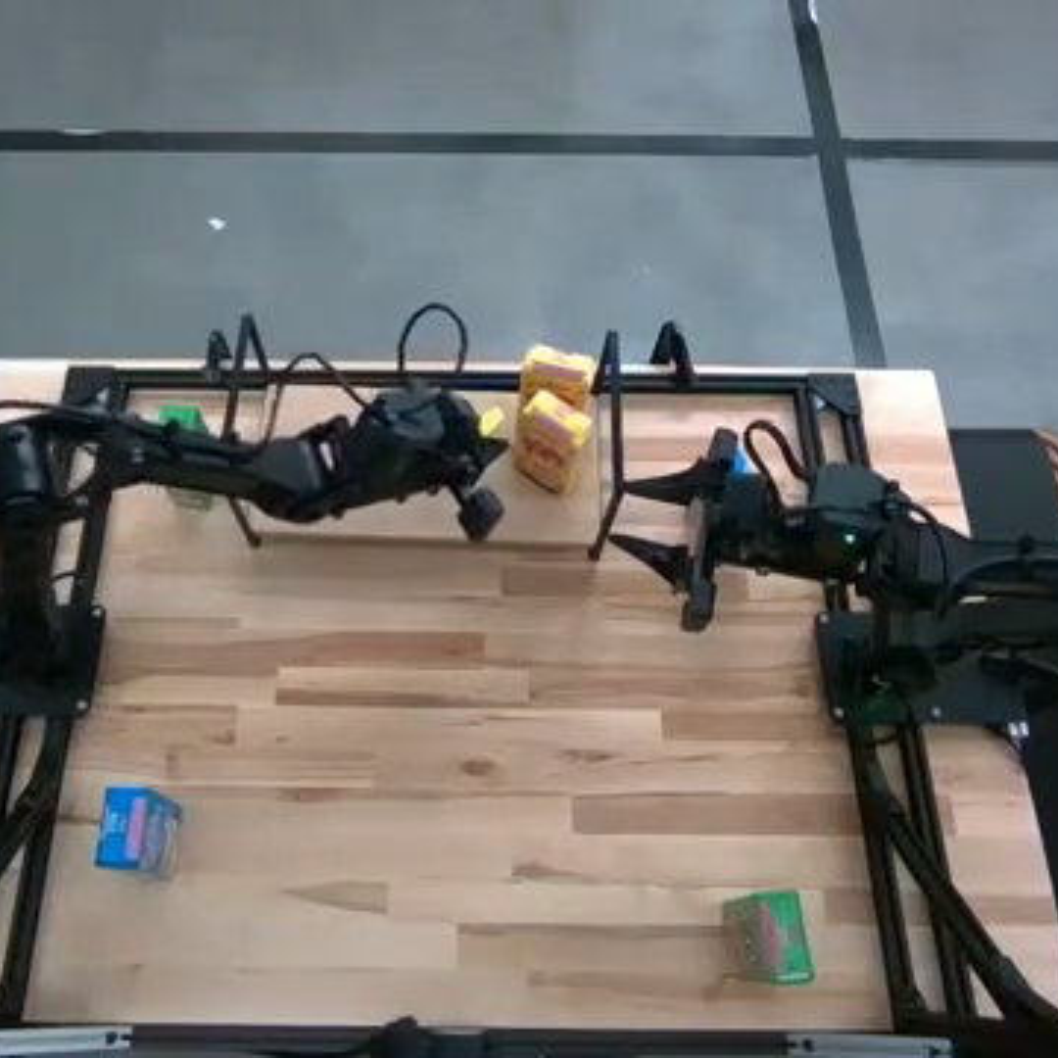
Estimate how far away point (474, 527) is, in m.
0.94
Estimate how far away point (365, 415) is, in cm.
83.3
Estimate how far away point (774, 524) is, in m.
0.81
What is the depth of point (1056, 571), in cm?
74.6
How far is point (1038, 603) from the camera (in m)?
0.84
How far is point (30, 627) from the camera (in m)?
0.90
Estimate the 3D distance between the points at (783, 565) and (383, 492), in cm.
37.4
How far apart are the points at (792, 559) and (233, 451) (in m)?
0.49
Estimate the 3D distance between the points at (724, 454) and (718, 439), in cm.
1.5
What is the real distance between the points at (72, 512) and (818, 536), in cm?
59.7
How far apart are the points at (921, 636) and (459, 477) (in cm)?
47.0
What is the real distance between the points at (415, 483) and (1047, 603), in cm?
58.7
